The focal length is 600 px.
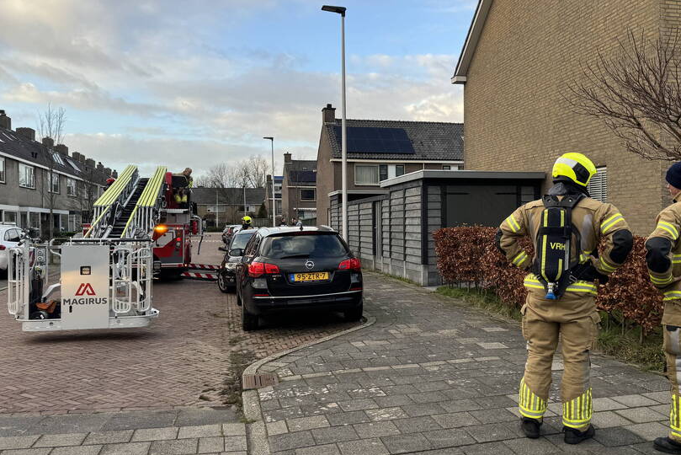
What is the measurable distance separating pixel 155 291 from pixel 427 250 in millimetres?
6308

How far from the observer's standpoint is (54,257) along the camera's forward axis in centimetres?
2346

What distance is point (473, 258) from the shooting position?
35.6 ft

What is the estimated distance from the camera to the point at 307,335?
8.18 m

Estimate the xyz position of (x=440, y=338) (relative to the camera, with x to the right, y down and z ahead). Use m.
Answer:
(1.25, 1.38, 7.46)

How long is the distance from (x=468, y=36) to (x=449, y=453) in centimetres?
1565

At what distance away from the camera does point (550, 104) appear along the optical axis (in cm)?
1360

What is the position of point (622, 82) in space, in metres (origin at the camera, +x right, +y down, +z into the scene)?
(3.60, -1.84, 7.50)

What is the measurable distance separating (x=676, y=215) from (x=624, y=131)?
321 inches

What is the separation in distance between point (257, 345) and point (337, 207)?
1765cm

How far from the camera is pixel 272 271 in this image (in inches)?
326

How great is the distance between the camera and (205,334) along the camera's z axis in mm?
8551

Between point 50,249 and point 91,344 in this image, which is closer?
point 91,344

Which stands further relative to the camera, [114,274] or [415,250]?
[415,250]

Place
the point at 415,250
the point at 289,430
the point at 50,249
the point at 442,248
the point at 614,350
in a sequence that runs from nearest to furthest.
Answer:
the point at 289,430 → the point at 614,350 → the point at 50,249 → the point at 442,248 → the point at 415,250

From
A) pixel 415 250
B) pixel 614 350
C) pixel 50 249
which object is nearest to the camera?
pixel 614 350

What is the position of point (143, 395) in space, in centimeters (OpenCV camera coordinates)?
(-174, 149, 548)

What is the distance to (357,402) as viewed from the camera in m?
4.93

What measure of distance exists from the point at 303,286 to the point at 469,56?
12176 mm

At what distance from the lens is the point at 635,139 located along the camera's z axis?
9473 mm

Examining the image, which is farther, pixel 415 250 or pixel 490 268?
pixel 415 250

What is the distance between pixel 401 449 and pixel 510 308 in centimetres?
558

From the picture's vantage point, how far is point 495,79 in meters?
16.5
